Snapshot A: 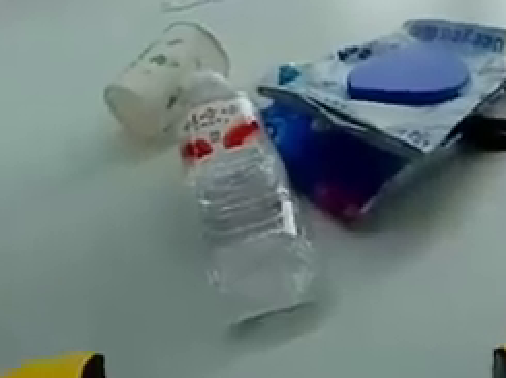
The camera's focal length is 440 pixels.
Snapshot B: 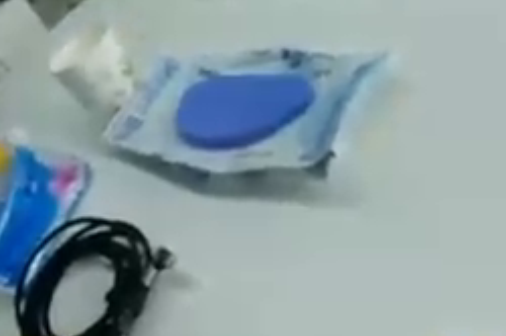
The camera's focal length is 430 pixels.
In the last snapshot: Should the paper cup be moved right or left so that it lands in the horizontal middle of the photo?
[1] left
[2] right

2

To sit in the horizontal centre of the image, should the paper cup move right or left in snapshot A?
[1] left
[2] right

2

